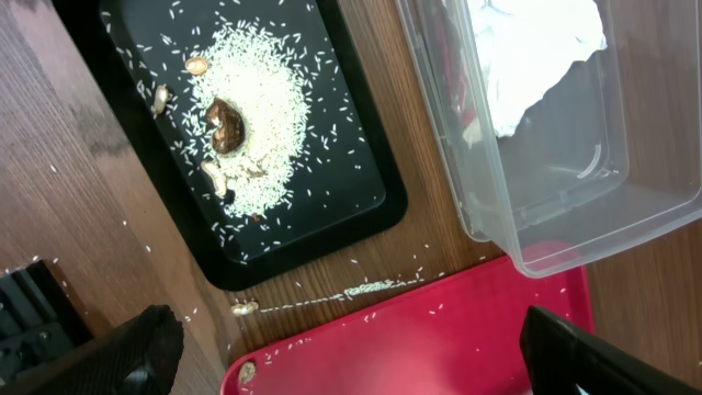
Query: What distance separates the spot at pixel (316, 219) from the camera?
1. 49 cm
2. 35 cm
3. 71 cm
4. 24 cm
Result: 2
Query: please estimate depth for the spot at pixel (678, 63)
1. 36 cm
2. 20 cm
Result: 1
Query: Quick sanity check: the spot at pixel (346, 96) more than 80 cm out from the camera?
1. Yes
2. No
Result: 2
Query: What depth does the camera see the spot at pixel (385, 224) at?
1. 49 cm
2. 24 cm
3. 35 cm
Result: 3
Query: Range to the spot at pixel (81, 210)?
1. 21 cm
2. 13 cm
3. 32 cm
4. 9 cm
Result: 3
Query: What's the camera depth reading for the spot at pixel (76, 170)?
1. 55 cm
2. 31 cm
Result: 2
Query: Depth of the spot at pixel (153, 97) from the viewer?
1. 43 cm
2. 21 cm
3. 30 cm
Result: 3
Query: How far is the spot at pixel (346, 96) located from the spot at pixel (385, 224)?
1. 3 cm
2. 6 cm
3. 13 cm
4. 25 cm
Result: 3
